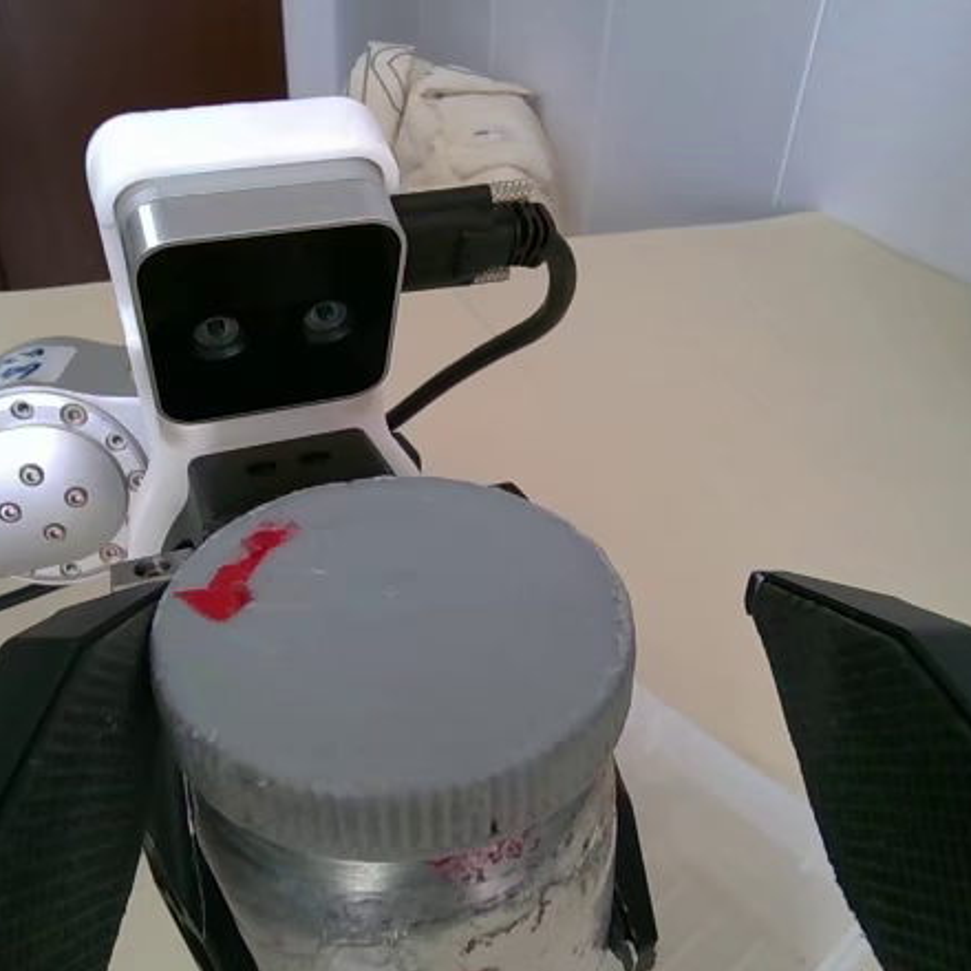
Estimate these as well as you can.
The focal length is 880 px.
the grey lid located at <409, 689> physical width	4 centimeters
